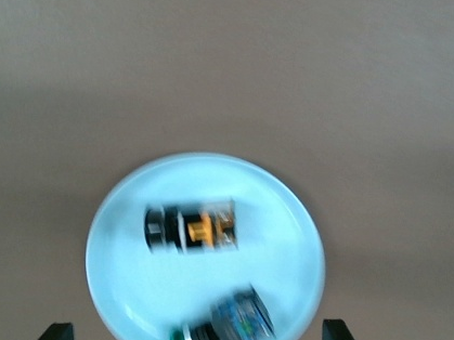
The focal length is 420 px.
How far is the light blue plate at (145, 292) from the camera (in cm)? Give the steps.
True span ≈ 18.5 cm
Opposite edges: (87, 257), (323, 272)
Span in pixels = √((323 − 87)² + (272 − 257)²) = 236 px
Depth = focal length × true span ÷ span in pixels = 420 × 18.5 ÷ 236 = 32.9 cm
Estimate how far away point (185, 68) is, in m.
0.313
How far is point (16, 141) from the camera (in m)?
0.327
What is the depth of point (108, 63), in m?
0.312
